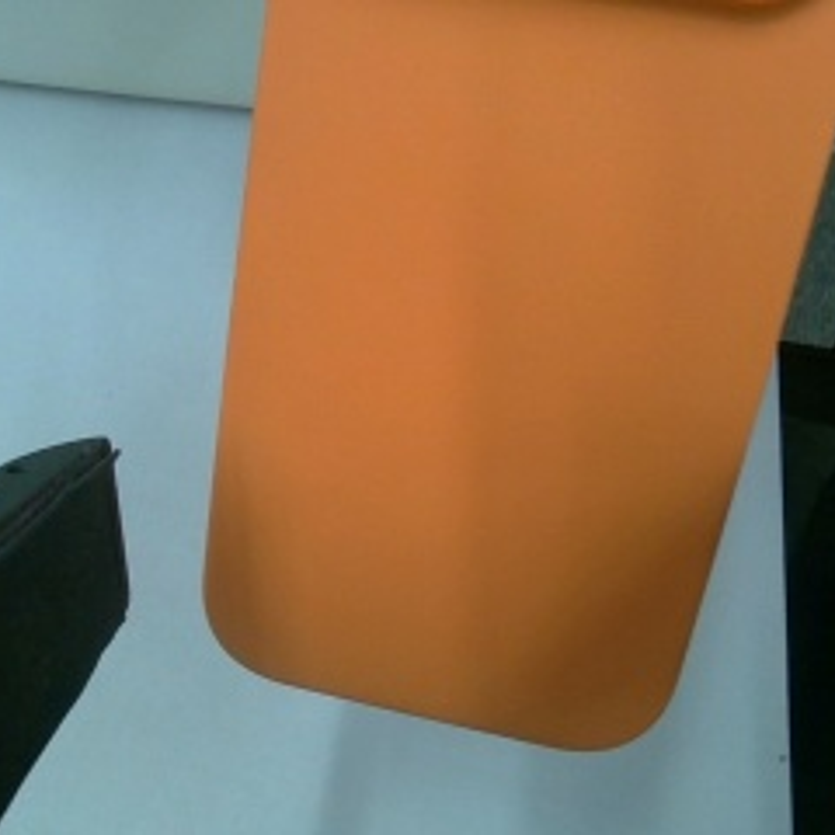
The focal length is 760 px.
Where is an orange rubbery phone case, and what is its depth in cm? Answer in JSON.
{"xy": [537, 175], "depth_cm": 8.6}
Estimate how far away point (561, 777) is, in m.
0.179
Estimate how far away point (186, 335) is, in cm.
23.5
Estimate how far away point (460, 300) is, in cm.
9.1
